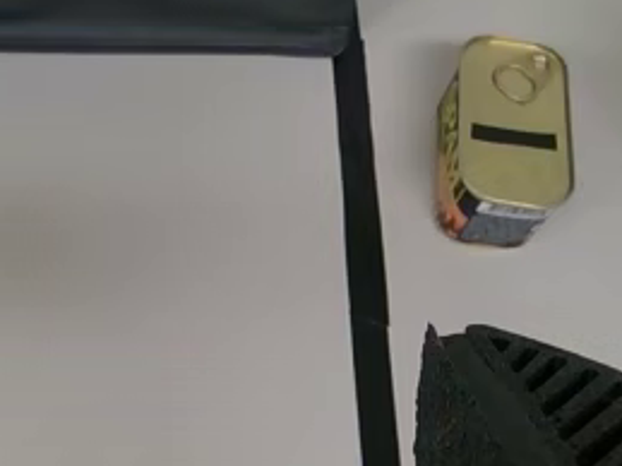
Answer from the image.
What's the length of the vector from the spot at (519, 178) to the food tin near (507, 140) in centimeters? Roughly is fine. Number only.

2

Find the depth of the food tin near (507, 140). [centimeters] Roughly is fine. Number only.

49

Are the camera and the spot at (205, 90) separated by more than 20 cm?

yep

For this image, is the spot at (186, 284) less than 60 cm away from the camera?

yep

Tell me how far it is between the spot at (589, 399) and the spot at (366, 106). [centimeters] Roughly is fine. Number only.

45

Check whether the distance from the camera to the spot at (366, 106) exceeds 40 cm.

yep

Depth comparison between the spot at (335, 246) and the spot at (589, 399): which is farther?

spot at (335, 246)

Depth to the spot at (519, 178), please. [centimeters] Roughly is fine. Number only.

47

